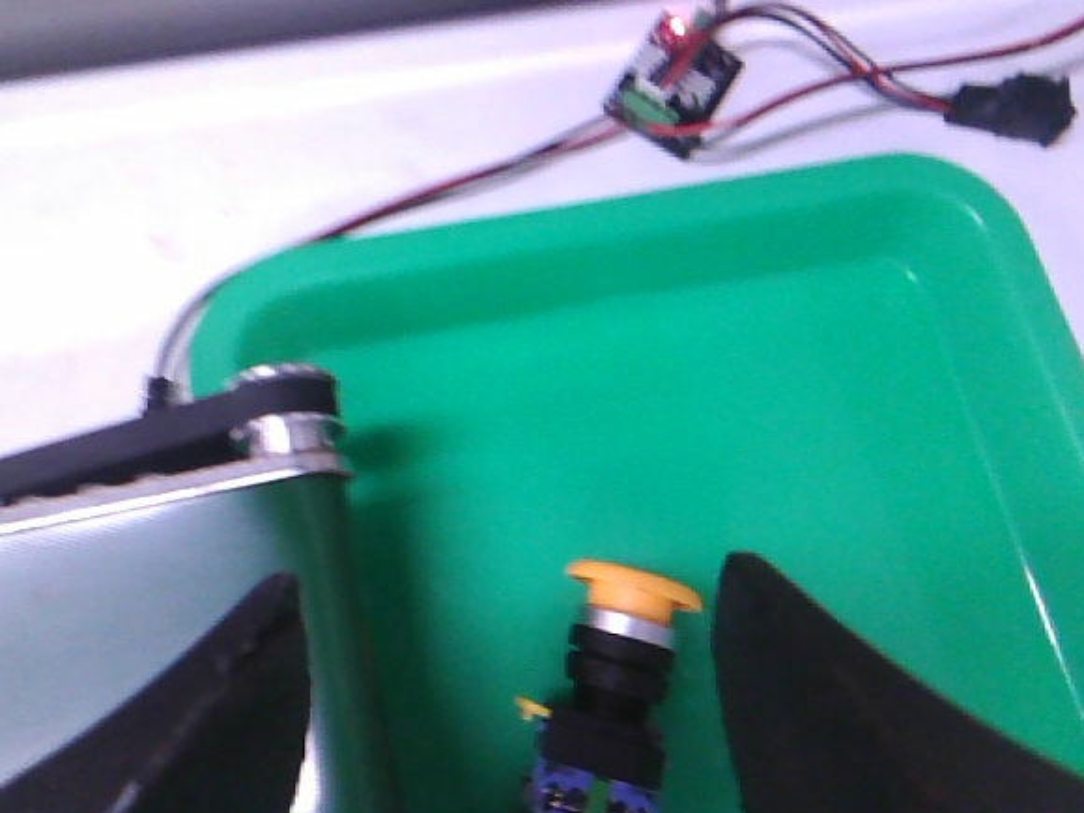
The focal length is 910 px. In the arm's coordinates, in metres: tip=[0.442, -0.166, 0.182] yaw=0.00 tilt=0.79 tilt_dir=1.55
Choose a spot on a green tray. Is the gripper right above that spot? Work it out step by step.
Green tray: at (813, 367)
Going straight down, the gripper lands at: (507, 731)
Gap right in the picture ≈ 0.104 m
Gap up in the picture ≈ 0.111 m
Picture right, in the arm's axes = (cos(yaw), sin(yaw)) = (cos(0.00), sin(0.00)) = (1.000, 0.000)
Picture up, in the arm's axes = (-sin(yaw), cos(yaw)) = (0.000, 1.000)
Move = gap right · picture right + gap up · picture up = 0.104 · (1.000, 0.000) + 0.111 · (0.000, 1.000) = (0.104, 0.111) m
Goal = tip + move = (0.442, -0.166) + (0.104, 0.111) = (0.546, -0.055) m
Distance to move = √(0.104² + 0.111²) = 0.152 m
Lined up (within 0.02 m)? 0.152 ≥ 0.02, so no
